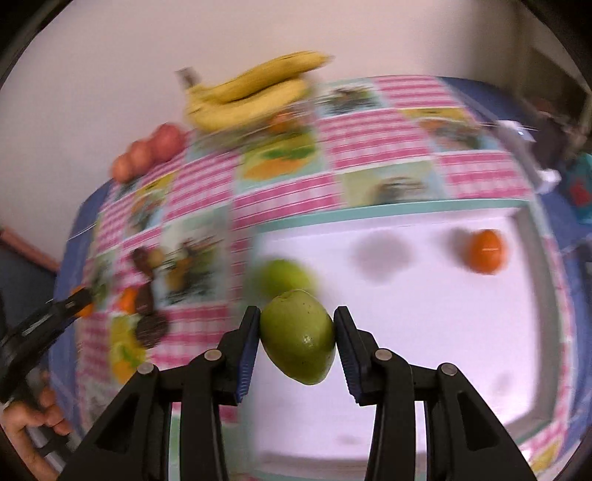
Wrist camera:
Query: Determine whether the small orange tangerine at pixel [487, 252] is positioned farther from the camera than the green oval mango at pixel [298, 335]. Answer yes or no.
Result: Yes.
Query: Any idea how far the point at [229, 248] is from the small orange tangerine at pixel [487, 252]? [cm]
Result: 25.5 centimetres.
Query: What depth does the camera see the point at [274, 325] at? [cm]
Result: 10.6 centimetres.
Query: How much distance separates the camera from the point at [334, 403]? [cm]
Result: 15.4 centimetres.
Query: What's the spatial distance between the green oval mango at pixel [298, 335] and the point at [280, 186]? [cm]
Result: 18.8 centimetres.
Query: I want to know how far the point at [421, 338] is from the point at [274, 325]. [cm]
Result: 12.8 centimetres.
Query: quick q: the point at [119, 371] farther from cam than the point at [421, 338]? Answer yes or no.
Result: Yes.
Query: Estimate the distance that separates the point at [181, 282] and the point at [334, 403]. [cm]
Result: 21.1 centimetres.
